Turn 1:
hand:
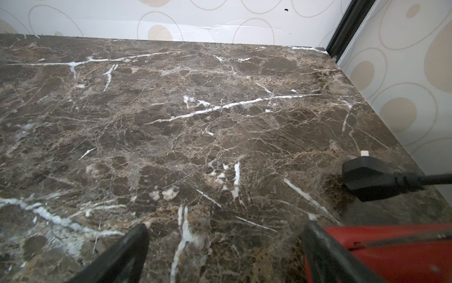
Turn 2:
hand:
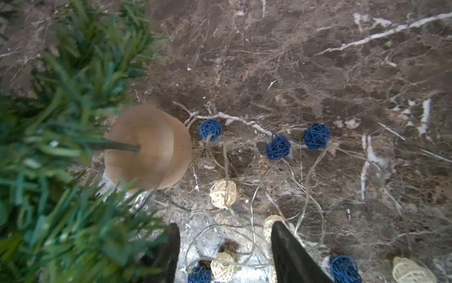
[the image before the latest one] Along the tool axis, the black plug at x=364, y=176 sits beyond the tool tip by 0.064 meters.
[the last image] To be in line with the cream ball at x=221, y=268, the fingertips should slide 0.005 meters left.
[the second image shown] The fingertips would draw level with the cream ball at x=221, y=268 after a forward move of 0.043 meters.
